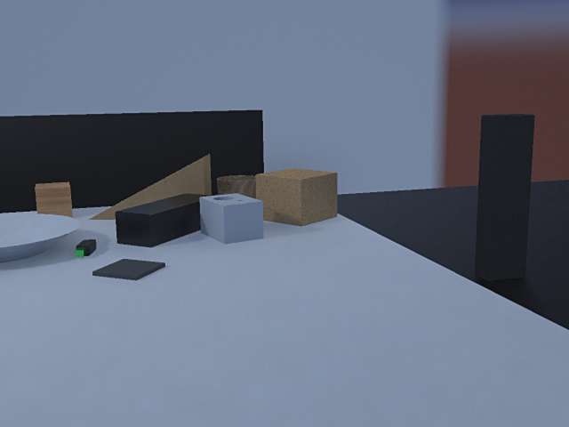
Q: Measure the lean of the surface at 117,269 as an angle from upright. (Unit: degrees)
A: 90 degrees
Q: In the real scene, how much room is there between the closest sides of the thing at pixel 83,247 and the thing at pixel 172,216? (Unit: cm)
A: 3 cm
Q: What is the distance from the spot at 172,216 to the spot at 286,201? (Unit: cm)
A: 14 cm
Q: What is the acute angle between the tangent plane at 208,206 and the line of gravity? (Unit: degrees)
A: 0 degrees
